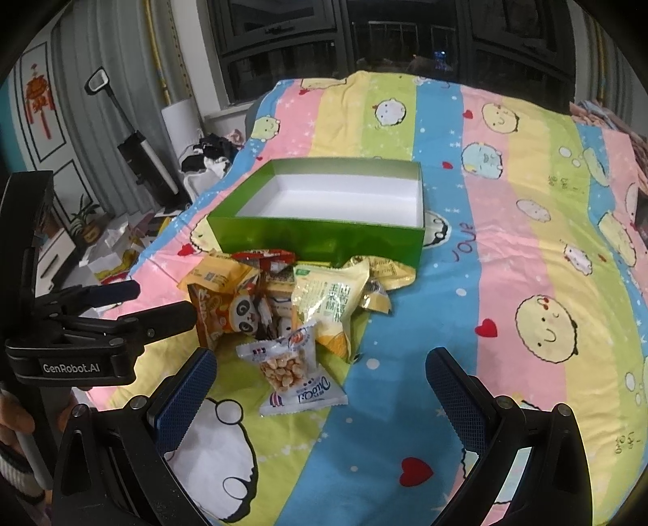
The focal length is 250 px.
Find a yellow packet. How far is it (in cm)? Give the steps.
Location: (327, 296)
Edge pixels: (291, 297), (354, 310)
Size in the image = √((354 − 291)² + (310 − 297)²) = 64 px
Real size ≈ 5.7 cm
Distance from the camera = focal length × real size ÷ size in the image = 250 × 5.7 ÷ 64 = 22.3 cm
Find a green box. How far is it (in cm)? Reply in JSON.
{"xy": [320, 208], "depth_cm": 40.6}
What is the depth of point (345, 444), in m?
0.17
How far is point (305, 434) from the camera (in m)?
0.18
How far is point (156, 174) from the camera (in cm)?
105.7
